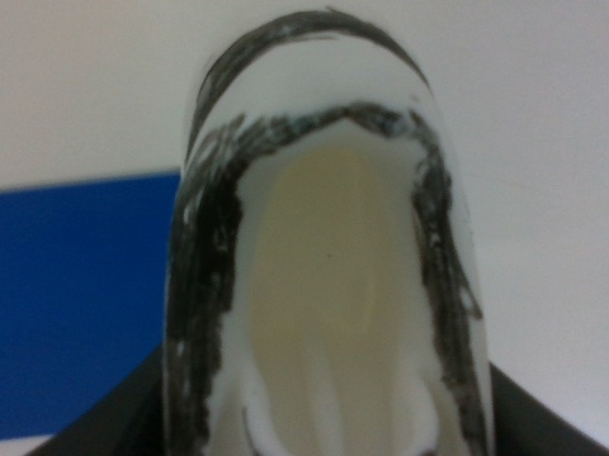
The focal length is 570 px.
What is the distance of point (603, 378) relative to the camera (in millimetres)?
236

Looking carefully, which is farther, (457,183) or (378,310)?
(457,183)

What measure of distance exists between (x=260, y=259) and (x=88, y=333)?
161mm

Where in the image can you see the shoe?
(326, 241)

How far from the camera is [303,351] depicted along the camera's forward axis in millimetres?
73

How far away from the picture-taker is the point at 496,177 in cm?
22.2

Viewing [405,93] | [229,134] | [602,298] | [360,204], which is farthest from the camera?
[602,298]

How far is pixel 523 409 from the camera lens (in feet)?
0.294

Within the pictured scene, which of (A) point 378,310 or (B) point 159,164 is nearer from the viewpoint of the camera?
(A) point 378,310

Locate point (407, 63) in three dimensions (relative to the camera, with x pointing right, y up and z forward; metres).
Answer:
(0.038, 0.060, 0.212)

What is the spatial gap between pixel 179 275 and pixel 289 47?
0.107m

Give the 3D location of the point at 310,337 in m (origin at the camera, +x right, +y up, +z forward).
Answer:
(0.001, -0.014, 0.074)

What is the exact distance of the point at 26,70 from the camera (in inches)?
7.74

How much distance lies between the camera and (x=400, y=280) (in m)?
0.082

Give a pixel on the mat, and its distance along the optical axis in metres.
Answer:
(14, 310), 0.209 metres

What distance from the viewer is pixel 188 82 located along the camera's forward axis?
8.03 inches

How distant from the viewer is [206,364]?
2.75 inches
